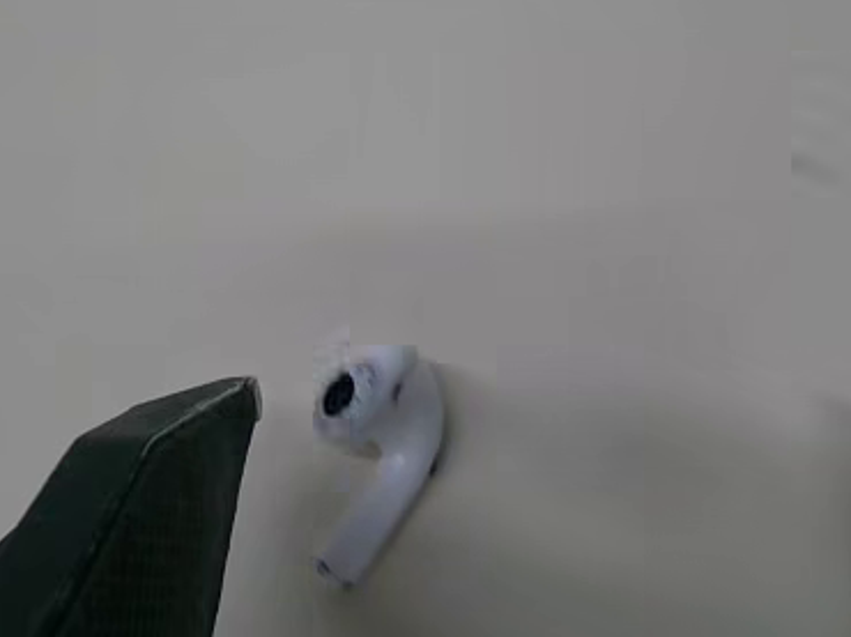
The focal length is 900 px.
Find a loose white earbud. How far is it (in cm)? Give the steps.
Position in the image: (412, 428)
Opposite edges: (379, 346), (382, 552)
Apparent size = √((382 - 379)² + (552 - 346)²) = 206 px
True size ≈ 2.7 cm
Distance = focal length · true size / apparent size = 900 · 2.7 / 206 = 11.8 cm
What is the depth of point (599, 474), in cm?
12.2
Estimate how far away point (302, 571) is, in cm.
11.5
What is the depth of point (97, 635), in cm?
6.3
